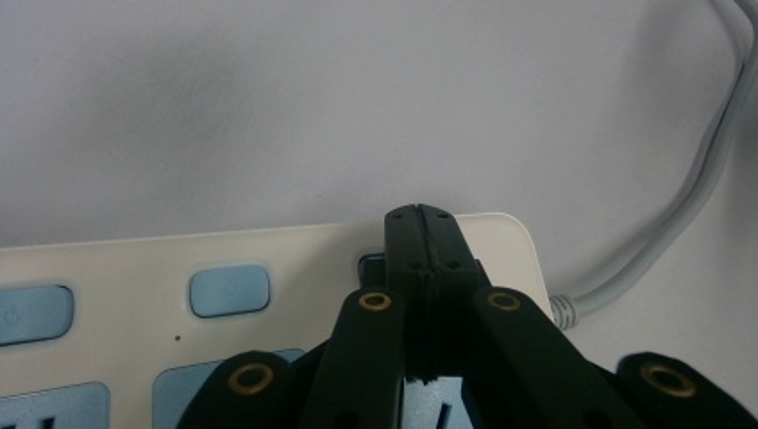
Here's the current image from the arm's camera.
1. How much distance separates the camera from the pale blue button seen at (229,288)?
The depth is 10 centimeters.
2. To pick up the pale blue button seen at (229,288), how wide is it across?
Looks like 1 centimeter.
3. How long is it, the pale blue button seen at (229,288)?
It's about 2 centimeters long.
